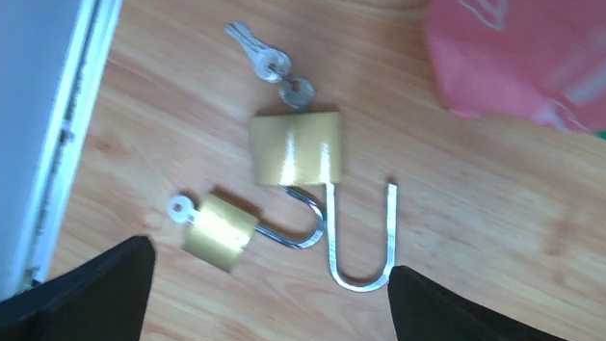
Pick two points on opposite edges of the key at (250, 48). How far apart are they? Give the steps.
True span ≈ 4.8 cm
Endpoints: (224, 29), (286, 75)
Apparent span = √((286 − 224)² + (75 − 29)²) = 77 px
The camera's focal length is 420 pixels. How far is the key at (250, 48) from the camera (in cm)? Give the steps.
Depth = focal length × true span / apparent span = 420 × 4.8 / 77 = 26.2 cm
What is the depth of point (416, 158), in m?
0.267
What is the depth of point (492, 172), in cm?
26.3
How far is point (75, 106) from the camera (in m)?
0.296
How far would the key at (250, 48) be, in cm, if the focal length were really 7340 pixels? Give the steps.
Depth = focal length × true span / apparent span = 7340 × 4.8 / 77 = 457.6 cm
